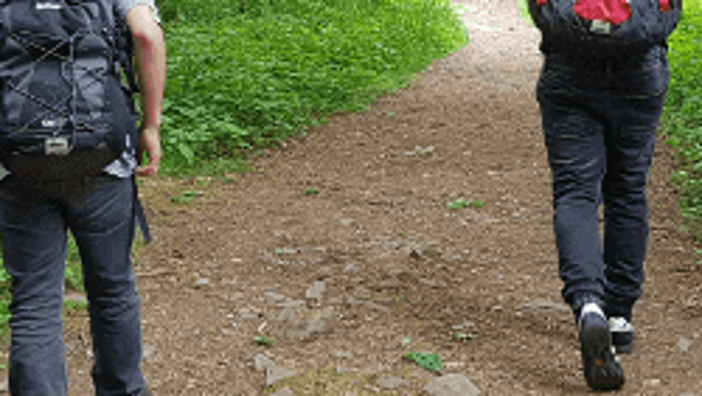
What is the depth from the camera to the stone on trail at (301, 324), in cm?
462.5
